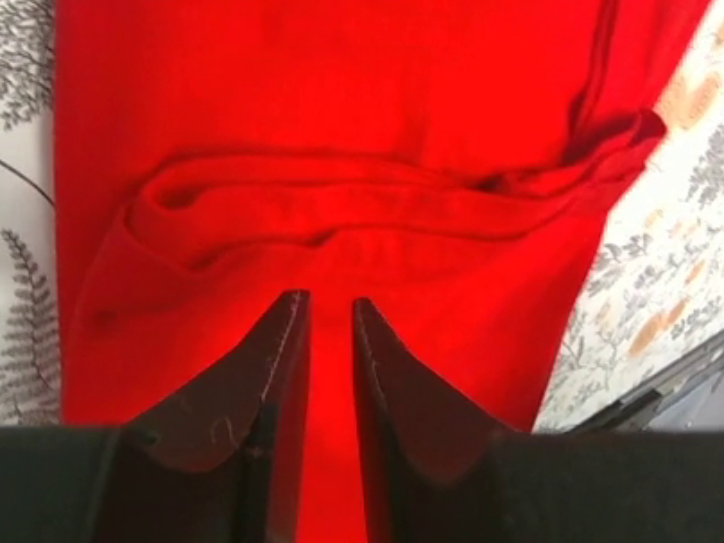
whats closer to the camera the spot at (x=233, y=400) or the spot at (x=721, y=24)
The spot at (x=233, y=400).

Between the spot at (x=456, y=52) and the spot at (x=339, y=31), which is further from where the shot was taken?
The spot at (x=456, y=52).

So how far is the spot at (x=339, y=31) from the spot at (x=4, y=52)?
7.0 cm.

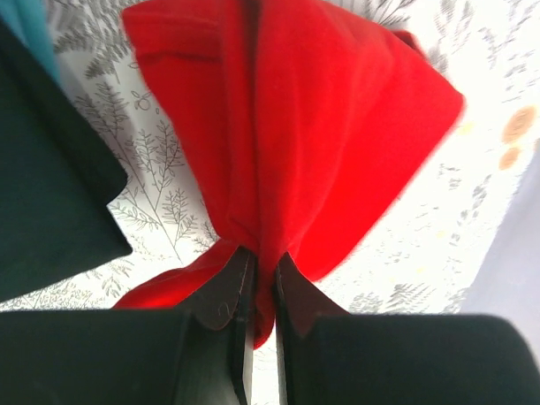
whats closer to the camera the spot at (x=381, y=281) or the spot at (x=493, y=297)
The spot at (x=381, y=281).

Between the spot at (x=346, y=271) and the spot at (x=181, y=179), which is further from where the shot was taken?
The spot at (x=346, y=271).

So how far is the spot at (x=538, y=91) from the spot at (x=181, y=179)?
32.5 cm.

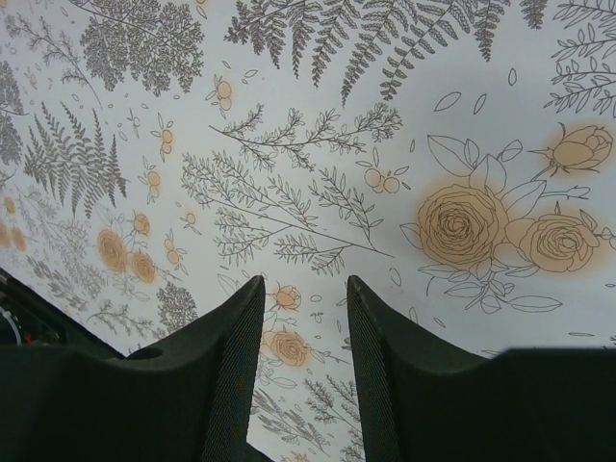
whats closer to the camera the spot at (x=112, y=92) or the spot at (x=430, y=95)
The spot at (x=430, y=95).

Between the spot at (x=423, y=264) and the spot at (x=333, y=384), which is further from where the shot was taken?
The spot at (x=333, y=384).

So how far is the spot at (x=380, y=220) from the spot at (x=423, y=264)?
3.1 cm.

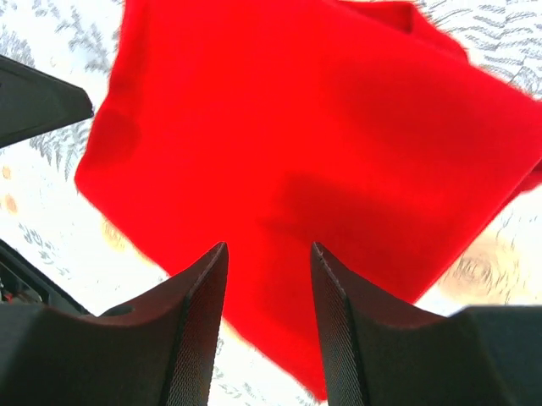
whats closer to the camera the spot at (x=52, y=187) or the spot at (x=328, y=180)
The spot at (x=328, y=180).

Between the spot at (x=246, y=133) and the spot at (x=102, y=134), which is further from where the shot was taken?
The spot at (x=102, y=134).

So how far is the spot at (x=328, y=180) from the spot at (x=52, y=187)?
30.0 cm.

